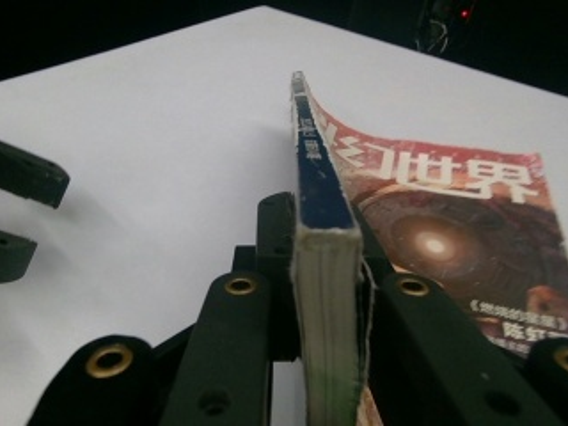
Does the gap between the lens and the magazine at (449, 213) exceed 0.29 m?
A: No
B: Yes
A
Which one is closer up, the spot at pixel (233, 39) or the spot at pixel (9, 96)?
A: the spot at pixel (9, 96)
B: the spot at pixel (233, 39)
A
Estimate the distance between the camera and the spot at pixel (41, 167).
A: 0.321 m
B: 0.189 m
B
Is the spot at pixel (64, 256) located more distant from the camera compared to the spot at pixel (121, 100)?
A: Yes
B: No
B
